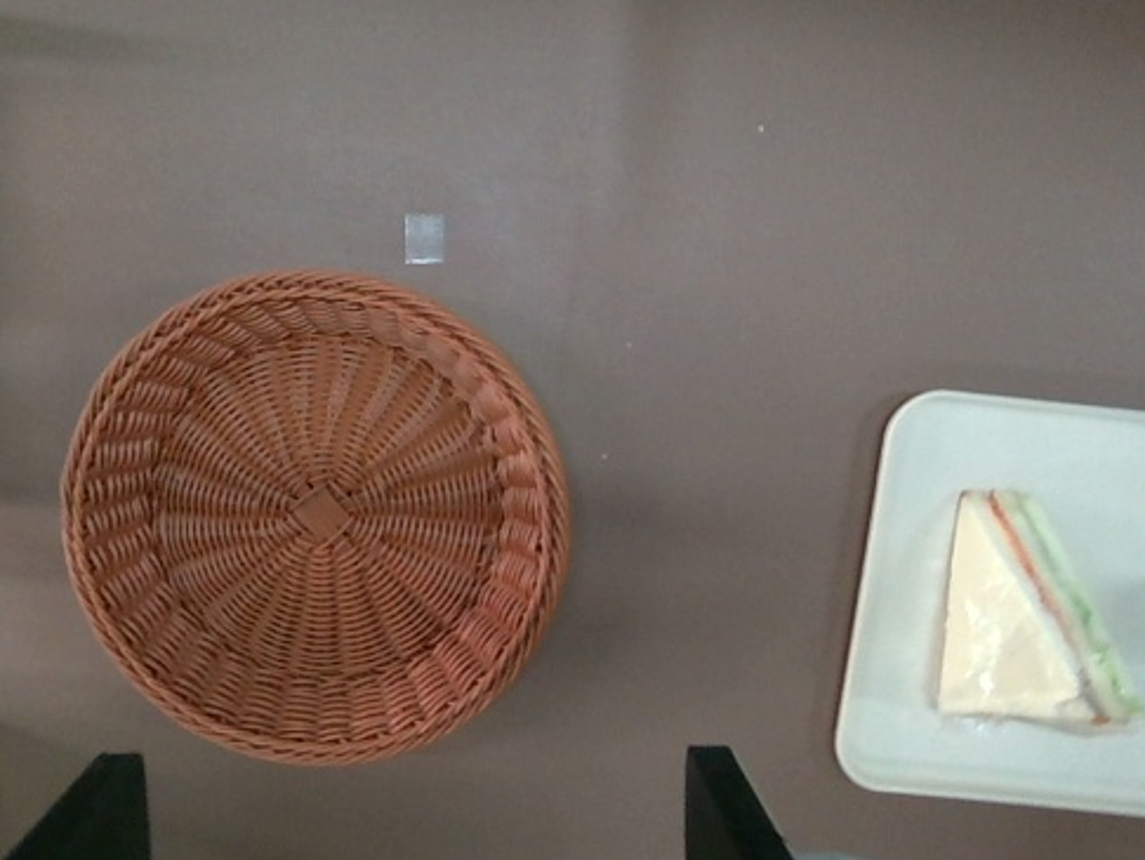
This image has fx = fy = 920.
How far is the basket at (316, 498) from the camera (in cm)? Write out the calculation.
Real span ≈ 29.2 cm
Edges: (64, 517), (568, 517)
Span in the image = 568 - 64 = 504 px
Depth = focal length * real span / span in the image = 920 * 29.2 / 504 = 53.3 cm
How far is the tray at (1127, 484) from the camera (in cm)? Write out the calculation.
Real span ≈ 26.6 cm
Edges: (1027, 805), (1067, 404)
Span in the image = sqrt((1067 - 1027)^2 + (805 - 404)^2) = 403 px
Depth = focal length * real span / span in the image = 920 * 26.6 / 403 = 60.7 cm
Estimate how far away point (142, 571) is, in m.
0.564
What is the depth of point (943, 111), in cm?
55.7
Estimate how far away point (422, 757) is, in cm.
60.2
